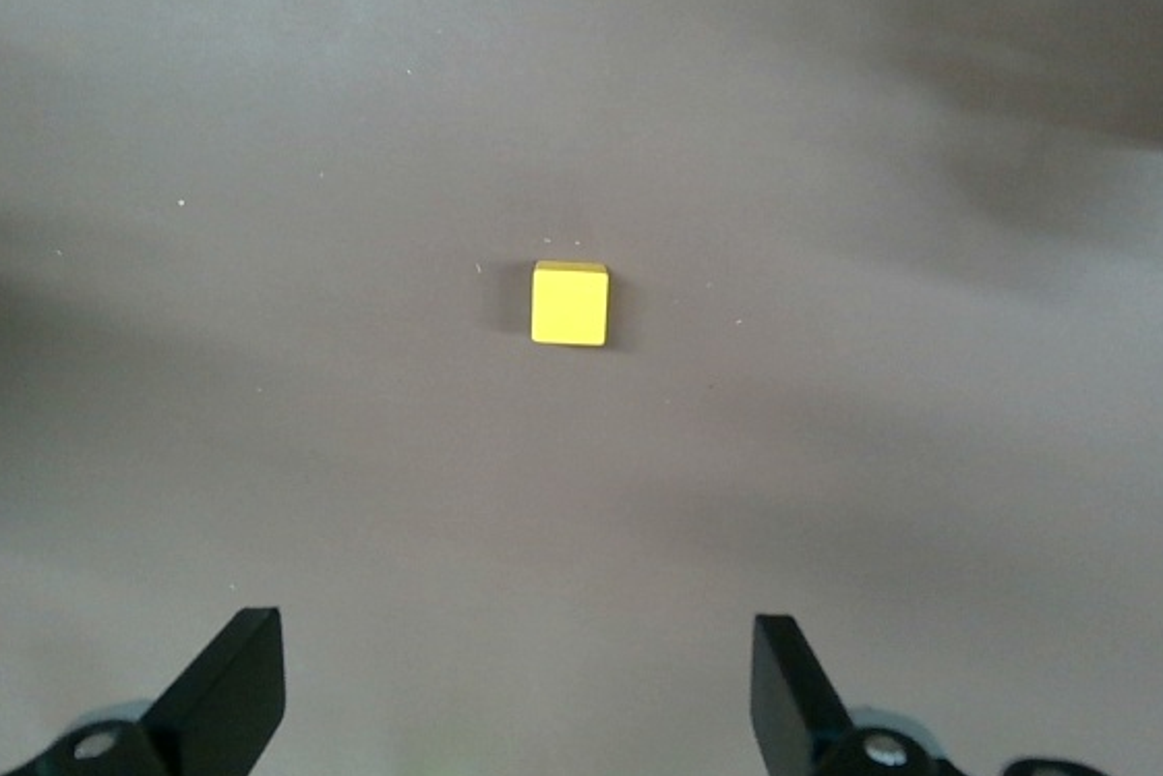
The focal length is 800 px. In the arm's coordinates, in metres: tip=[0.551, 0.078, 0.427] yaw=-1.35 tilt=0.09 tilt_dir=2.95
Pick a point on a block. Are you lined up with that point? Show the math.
Block: pixel (570, 292)
Where the gripper would land: (576, 320)
Offset right in the image ~ -0.004 m
Offset up in the image ~ 0.019 m
Image right, in the arm's axes = (cos(yaw), sin(yaw)) = (cos(-1.35), sin(-1.35)) = (0.219, -0.976)
Image up, in the arm's axes = (-sin(yaw), cos(yaw)) = (0.976, 0.219)
Move = offset right * image right + offset up * image up = -0.004 * (0.219, -0.976) + 0.019 * (0.976, 0.219) = (0.018, 0.008) m
Goal = tip + move = (0.551, 0.078) + (0.018, 0.008) = (0.569, 0.086) m
Length of the move = sqrt(0.018**2 + 0.008**2) = 0.01970 m
Lined up (within 0.02 m)? 0.01970 < 0.02, so yes
